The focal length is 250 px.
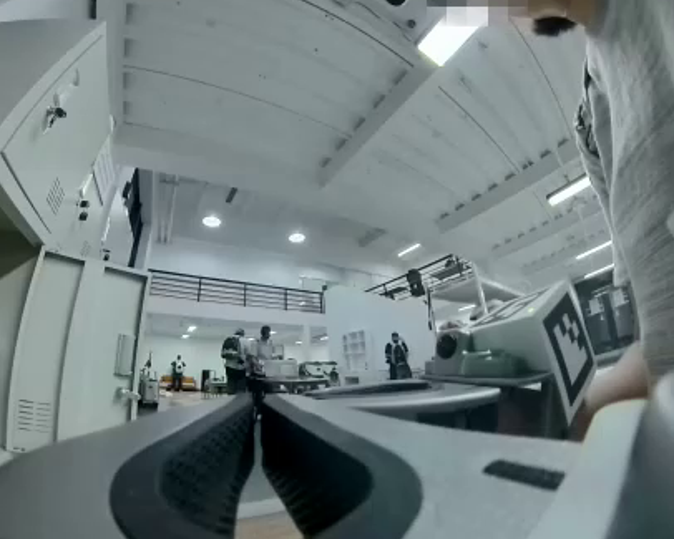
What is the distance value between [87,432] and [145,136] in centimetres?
209.6

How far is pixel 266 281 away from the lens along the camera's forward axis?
3.92m

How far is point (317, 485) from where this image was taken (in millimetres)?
69

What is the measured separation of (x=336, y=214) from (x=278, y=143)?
95.2 cm

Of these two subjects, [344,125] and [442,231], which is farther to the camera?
[442,231]

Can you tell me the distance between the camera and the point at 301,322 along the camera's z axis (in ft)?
14.53

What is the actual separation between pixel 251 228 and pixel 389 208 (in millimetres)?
1802

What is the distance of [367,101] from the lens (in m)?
1.75

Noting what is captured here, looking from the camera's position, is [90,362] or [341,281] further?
[341,281]

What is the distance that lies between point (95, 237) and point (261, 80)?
1.50 m

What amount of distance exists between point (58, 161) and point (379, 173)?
2542 mm

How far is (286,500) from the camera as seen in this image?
82mm

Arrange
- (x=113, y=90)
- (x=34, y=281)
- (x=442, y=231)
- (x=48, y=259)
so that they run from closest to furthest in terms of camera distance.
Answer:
(x=34, y=281), (x=48, y=259), (x=113, y=90), (x=442, y=231)

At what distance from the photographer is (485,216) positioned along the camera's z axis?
338.3cm

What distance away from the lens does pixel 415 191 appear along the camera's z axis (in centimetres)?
286.1

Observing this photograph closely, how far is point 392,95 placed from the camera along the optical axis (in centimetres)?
167.0

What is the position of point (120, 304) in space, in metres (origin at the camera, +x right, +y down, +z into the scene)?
(-0.470, 0.077, 0.412)

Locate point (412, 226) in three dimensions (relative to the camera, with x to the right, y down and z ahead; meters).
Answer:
(0.959, -0.538, 3.249)

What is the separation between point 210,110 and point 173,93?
0.29 metres

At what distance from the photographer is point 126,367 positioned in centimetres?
38.0

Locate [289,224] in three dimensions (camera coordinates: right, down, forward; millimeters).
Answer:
(-630, -624, 3385)

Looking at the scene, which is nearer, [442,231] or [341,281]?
[442,231]

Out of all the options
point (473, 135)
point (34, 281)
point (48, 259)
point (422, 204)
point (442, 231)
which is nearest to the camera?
point (34, 281)
